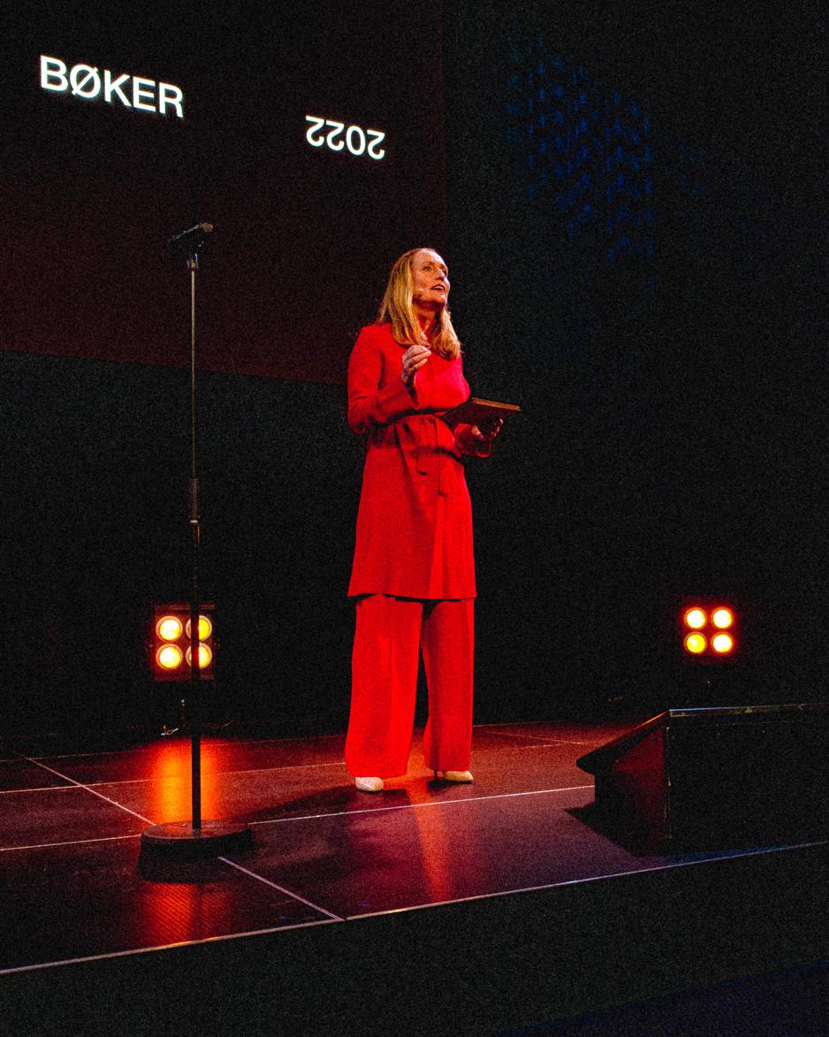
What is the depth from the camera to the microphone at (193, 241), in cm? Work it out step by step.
Edge pixels: (169, 248), (213, 226)
Physical size parallel to the image plane ≈ 9.6 cm
Size in pixels = √((213 − 169)² + (248 − 226)²) = 49 px
Focal length ≈ 980 px
Distance from the camera = focal length × physical size ÷ size in pixels = 980 × 9.6 ÷ 49 = 192.0 cm
